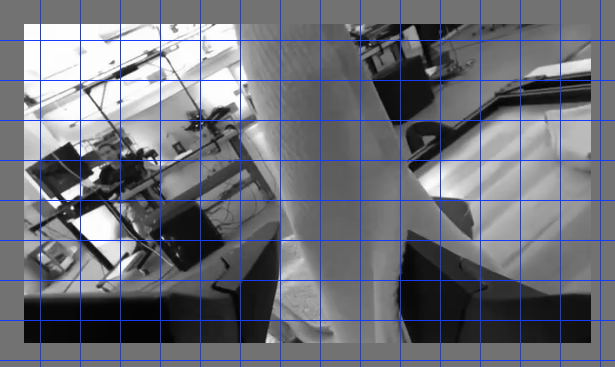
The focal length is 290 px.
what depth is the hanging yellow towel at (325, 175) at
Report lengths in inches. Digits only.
3.9
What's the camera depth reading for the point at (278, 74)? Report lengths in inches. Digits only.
3.7
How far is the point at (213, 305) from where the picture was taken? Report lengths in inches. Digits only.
1.8
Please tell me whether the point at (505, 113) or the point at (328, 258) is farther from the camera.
point at (505, 113)
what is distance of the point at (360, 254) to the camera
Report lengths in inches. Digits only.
4.1
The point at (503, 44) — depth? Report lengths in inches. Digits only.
153.2
